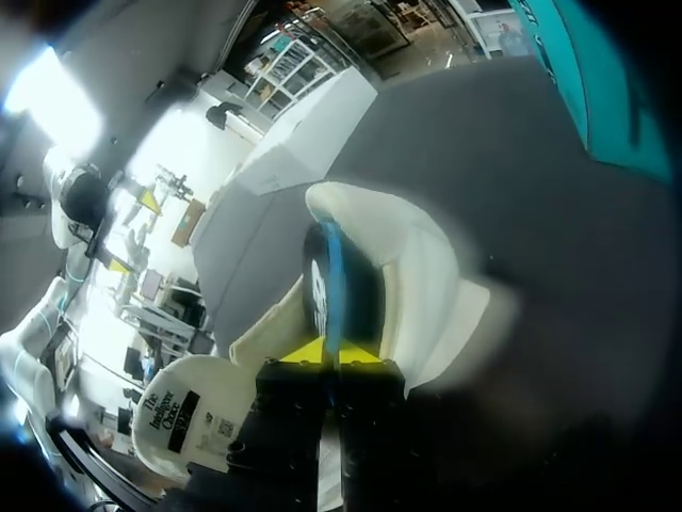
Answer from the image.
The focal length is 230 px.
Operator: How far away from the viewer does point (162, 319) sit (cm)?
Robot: ~153.2 cm
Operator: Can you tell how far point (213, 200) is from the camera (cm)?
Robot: ~203.9 cm
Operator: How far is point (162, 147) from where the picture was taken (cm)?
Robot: ~302.1 cm
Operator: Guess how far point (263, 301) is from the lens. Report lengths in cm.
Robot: ~33.7 cm
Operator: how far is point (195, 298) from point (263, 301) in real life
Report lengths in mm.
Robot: ~4313 mm
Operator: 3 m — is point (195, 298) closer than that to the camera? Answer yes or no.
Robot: no
